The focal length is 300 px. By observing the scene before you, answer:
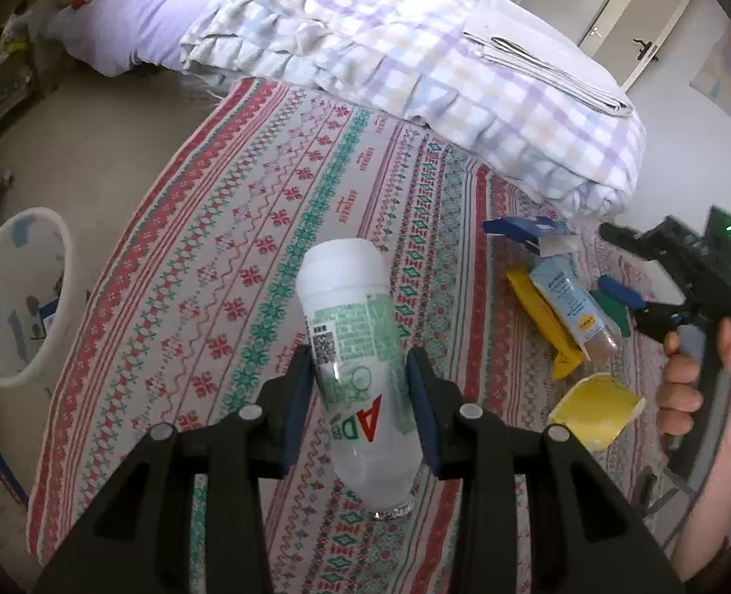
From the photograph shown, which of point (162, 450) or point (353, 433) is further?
point (353, 433)

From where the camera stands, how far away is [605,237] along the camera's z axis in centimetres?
18.2

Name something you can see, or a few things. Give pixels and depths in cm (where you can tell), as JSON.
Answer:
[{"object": "patterned bedspread", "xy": [254, 245], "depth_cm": 21.5}, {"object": "white bin", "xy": [22, 294]}, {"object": "white plastic bottle", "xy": [360, 364], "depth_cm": 10.2}]

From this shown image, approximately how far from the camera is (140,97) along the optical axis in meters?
0.621

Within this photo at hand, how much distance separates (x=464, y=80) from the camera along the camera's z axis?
9.64 inches

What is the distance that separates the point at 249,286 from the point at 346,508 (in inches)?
6.51

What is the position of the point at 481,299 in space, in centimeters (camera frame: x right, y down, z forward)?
(10.3, 0.3, 25.6)

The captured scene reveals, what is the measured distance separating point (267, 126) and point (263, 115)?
22 millimetres

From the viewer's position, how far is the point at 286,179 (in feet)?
0.812

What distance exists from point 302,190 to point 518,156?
23.5 cm

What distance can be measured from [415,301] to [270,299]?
0.110 m

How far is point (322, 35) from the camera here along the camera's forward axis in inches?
10.16

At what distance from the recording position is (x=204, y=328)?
0.181 meters

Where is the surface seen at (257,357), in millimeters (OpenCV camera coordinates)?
(-70, 40, 185)

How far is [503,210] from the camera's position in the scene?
1.044ft

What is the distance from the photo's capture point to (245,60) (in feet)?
0.938

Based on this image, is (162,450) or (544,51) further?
(544,51)

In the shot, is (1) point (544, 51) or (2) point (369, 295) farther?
(1) point (544, 51)
